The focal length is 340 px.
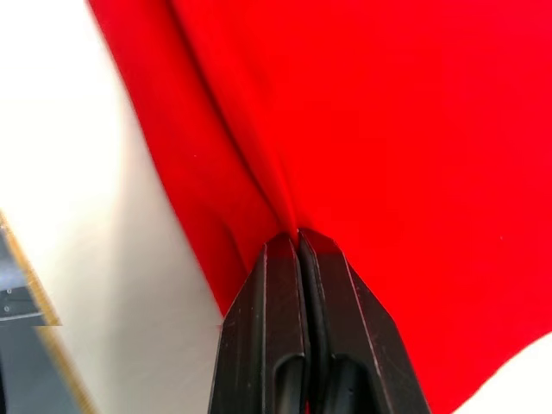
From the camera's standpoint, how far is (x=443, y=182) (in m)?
0.115

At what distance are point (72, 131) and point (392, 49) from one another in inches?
4.10

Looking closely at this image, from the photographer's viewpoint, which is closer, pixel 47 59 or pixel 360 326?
pixel 360 326

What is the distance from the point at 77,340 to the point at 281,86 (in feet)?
0.309

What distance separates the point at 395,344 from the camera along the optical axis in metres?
0.059

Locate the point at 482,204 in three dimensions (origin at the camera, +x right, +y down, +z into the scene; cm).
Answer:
(7.3, 0.0, 11.9)

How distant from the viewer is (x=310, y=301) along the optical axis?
0.067 m

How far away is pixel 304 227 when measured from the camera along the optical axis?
0.099 m

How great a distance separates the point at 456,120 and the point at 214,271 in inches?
3.83

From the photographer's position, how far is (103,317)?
94 mm

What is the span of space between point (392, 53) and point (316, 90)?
0.032 m

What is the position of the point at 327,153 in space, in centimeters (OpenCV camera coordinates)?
(1.6, -1.6, 10.5)

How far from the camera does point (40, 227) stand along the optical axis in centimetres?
9.2

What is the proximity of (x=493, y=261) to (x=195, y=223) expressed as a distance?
0.104 metres

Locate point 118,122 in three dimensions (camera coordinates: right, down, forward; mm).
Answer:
(-46, -24, 98)

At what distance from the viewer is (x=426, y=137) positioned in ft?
0.375

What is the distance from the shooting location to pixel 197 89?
96 mm

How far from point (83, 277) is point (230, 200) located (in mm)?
47

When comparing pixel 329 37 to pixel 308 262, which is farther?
pixel 329 37

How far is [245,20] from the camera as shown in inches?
3.88
